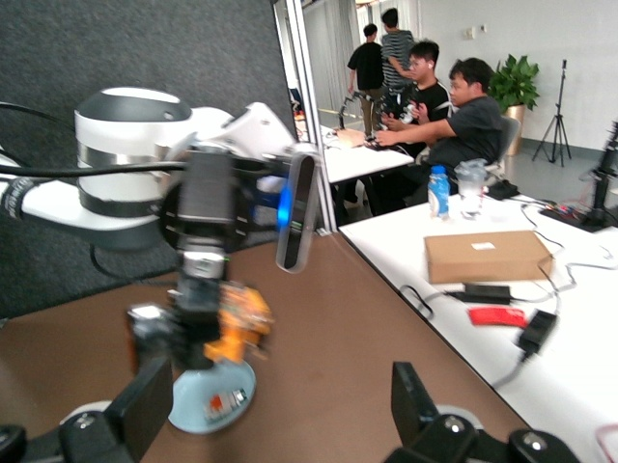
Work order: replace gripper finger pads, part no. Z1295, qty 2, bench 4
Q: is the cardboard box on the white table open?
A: No, it's closed
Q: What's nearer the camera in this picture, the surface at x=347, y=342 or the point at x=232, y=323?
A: The point at x=232, y=323
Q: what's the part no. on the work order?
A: Z1295
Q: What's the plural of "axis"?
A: Axes
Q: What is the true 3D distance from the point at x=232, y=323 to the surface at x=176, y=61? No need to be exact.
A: 110 cm
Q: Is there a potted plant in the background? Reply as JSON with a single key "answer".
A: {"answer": "yes"}
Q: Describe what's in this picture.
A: A white robot arm with a black gripper works over a light blue dish on a brown tabletop, while people sit and stand near white tables in the background.
